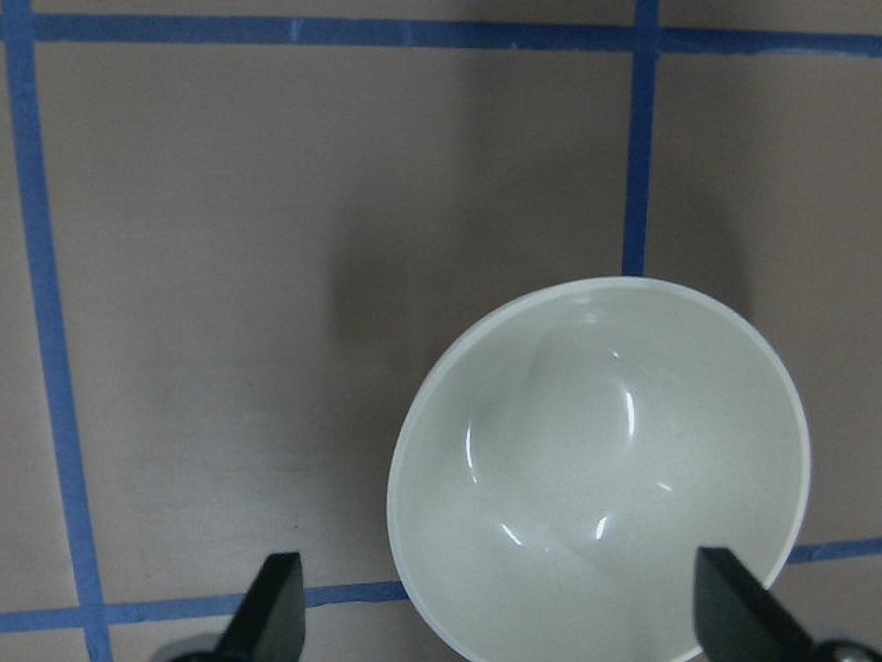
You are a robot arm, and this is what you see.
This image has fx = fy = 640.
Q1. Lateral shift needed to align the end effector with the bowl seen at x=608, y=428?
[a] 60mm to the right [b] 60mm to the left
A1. a

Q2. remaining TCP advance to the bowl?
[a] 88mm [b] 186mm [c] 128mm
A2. c

